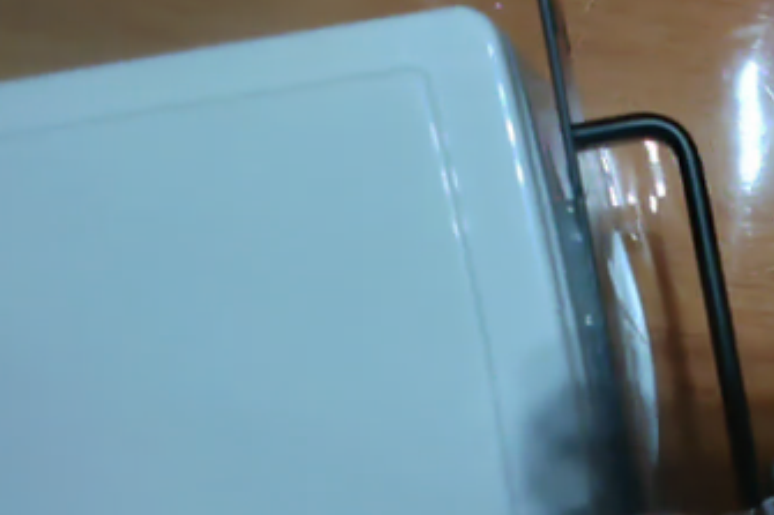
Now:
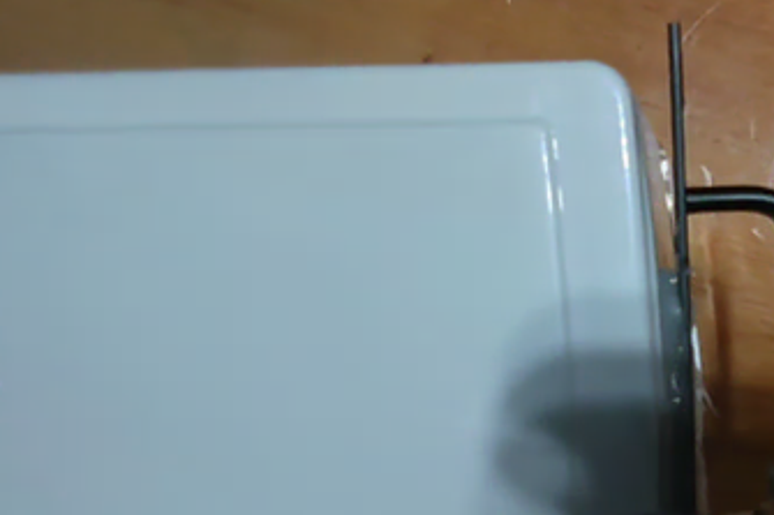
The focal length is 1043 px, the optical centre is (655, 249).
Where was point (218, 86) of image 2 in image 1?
[111, 78]
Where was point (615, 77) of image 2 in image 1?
[482, 19]
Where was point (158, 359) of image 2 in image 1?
[90, 340]
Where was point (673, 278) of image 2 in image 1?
[567, 204]
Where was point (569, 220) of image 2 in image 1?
[455, 158]
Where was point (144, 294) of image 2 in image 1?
[69, 282]
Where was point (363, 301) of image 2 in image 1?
[274, 259]
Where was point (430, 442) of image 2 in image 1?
[355, 381]
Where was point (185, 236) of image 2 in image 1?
[100, 223]
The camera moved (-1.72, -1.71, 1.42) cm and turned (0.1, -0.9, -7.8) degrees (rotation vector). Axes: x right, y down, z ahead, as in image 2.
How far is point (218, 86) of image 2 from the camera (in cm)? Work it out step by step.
Match in image 1: (111, 78)
Lens distortion: small
With the camera's turn undone = (111, 78) rotated by (-0.1, 0.9, 7.8) degrees = (160, 11)
Disparity in y = 11 − 86 = -75 px
Pixels from centre = 11 − 249 = -238 px
Depth = (focal length × move down − pixels from centre × move ahead) / disparity = (1043 × (-1.71) − (-238) × 1.42) / (-75) = (-1783.53 − (-337.96)) / (-75) = -1445.57 / (-75) = 19.3 cm
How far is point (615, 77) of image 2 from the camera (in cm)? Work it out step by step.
Match in image 1: (482, 19)
Lens distortion: small
With the camera's turn undone = (482, 19) rotated by (-0.1, 0.9, 7.8) degrees = (531, 1)
Disparity in x = 531 − 615 = -84 px
Pixels from centre = 531 − 655 = -124 px
Depth = (focal length × move right − pixels from centre × move ahead) / disparity = (1043 × (-1.72) − (-124) × 1.42) / (-84) = (-1793.96 − (-176.08)) / (-84) = -1617.88 / (-84) = 19.3 cm
